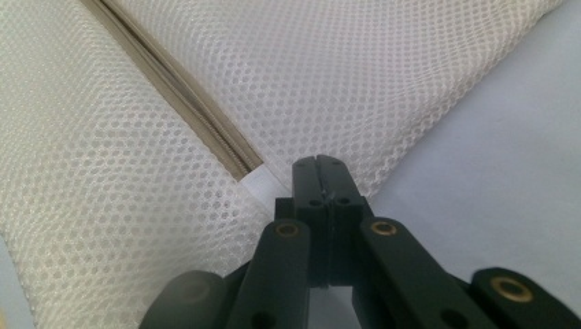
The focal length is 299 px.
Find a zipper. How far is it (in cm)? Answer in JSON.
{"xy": [178, 88], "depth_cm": 13.0}
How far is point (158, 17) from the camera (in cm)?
15.8
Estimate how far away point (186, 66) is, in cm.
13.7
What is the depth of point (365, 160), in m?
0.098
